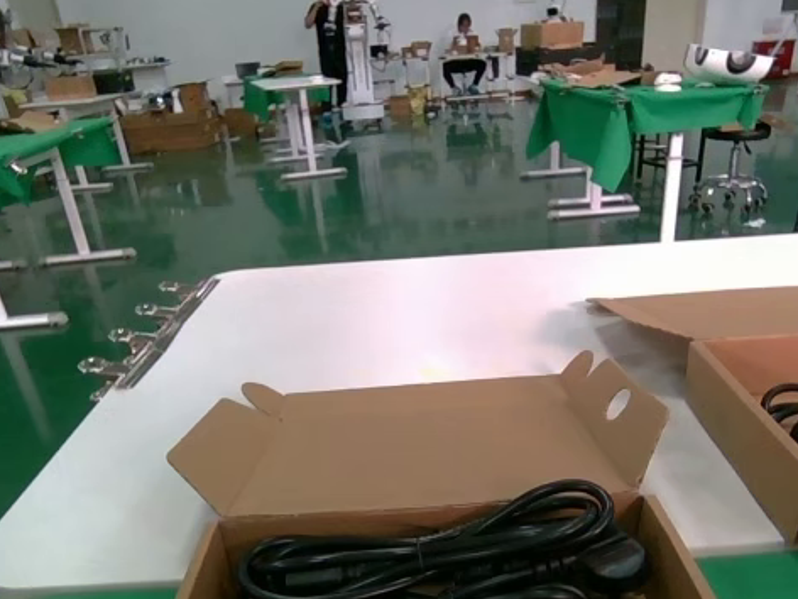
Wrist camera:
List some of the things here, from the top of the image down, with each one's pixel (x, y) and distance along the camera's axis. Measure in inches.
1. open cardboard box: [597, 73], 121.3 in
2. green covered table: [289, 95], 199.7 in
3. green covered table: [599, 129], 103.5 in
4. black swivel stool: [734, 188], 141.6 in

